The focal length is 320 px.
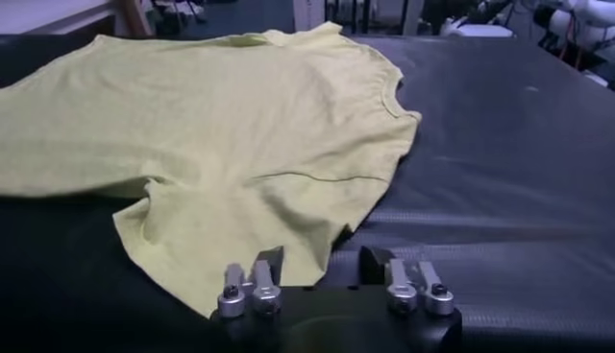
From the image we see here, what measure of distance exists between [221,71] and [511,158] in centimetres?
37.6

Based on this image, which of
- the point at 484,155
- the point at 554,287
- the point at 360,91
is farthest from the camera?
the point at 360,91

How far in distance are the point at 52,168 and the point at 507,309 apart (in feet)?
1.310

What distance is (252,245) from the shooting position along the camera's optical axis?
249mm

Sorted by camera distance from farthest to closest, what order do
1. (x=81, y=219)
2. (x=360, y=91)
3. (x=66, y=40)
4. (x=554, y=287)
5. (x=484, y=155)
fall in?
(x=66, y=40) → (x=360, y=91) → (x=484, y=155) → (x=81, y=219) → (x=554, y=287)

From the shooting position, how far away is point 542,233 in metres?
0.240

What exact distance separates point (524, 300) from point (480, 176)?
0.389 ft

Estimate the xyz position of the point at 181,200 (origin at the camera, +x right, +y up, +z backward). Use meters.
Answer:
(-0.107, -0.016, -0.266)

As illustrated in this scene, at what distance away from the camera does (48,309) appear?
21.1 cm

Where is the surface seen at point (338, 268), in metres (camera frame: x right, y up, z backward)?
(0.024, -0.068, -0.249)

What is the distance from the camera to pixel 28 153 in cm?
32.1

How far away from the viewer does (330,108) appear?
0.367 metres

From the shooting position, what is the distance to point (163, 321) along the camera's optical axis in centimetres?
20.0

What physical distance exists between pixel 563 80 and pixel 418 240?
1.175 feet

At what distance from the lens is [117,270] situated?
225mm

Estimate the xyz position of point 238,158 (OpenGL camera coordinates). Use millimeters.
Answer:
(-68, 22, -310)

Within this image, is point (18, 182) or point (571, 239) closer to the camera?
point (571, 239)

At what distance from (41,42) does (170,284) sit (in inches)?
24.67

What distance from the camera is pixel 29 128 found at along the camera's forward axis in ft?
1.166

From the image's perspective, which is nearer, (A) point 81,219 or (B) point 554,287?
(B) point 554,287

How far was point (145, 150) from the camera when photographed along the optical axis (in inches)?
12.53

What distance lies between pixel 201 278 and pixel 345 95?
27.0cm

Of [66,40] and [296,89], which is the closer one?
[296,89]
